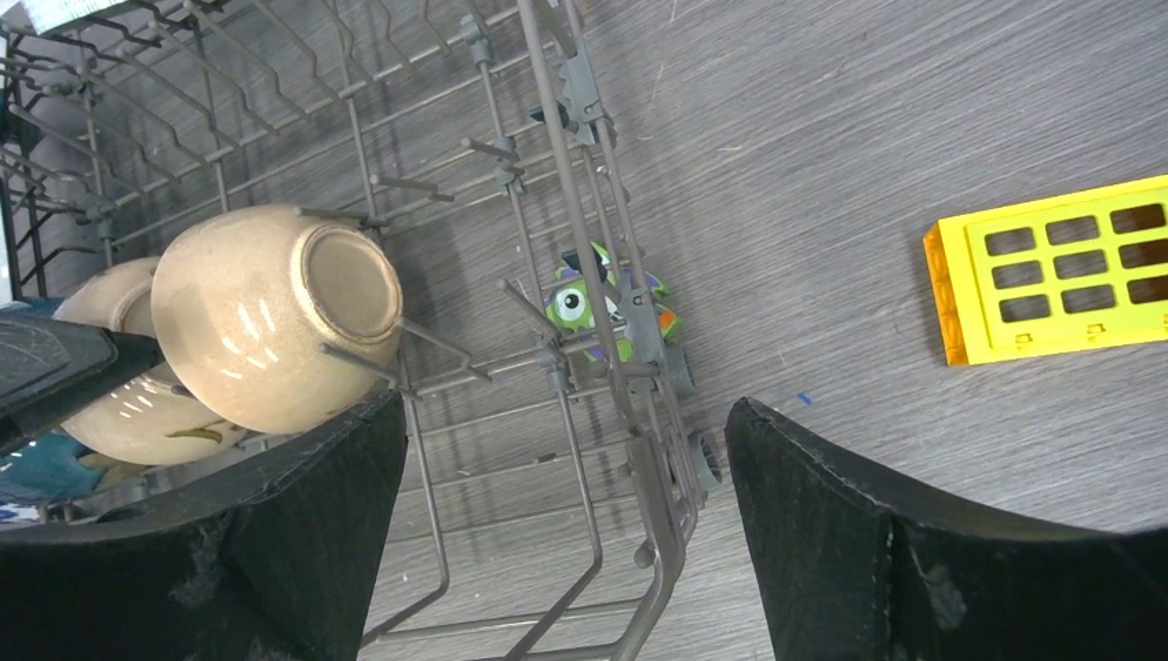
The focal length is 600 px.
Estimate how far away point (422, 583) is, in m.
0.357
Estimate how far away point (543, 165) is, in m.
0.352
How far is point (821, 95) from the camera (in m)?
0.305
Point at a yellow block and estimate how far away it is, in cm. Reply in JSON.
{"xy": [1048, 267], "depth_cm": 23.9}
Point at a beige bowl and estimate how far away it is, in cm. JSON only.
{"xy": [277, 285], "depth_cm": 25.8}
